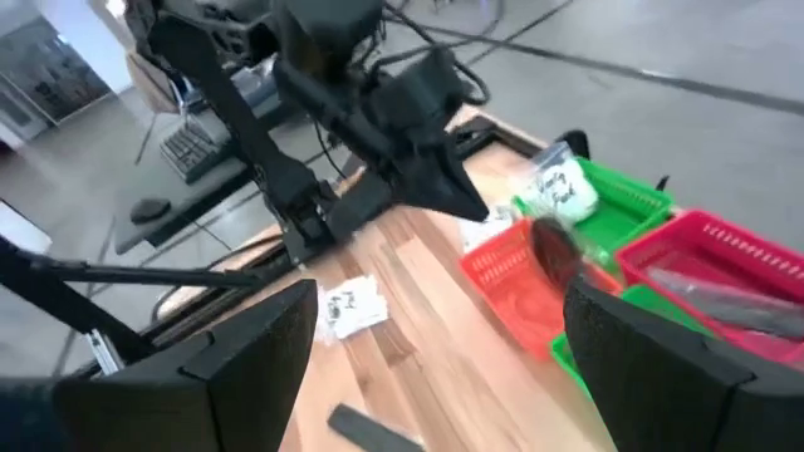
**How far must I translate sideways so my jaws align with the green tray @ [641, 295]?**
21.6 centimetres right.

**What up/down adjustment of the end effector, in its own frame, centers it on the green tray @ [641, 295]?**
14.0 centimetres down.

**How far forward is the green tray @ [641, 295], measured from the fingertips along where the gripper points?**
~24.0 centimetres.

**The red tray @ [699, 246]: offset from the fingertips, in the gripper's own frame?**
30.4 centimetres right, 11.5 centimetres down, 29.8 centimetres forward.

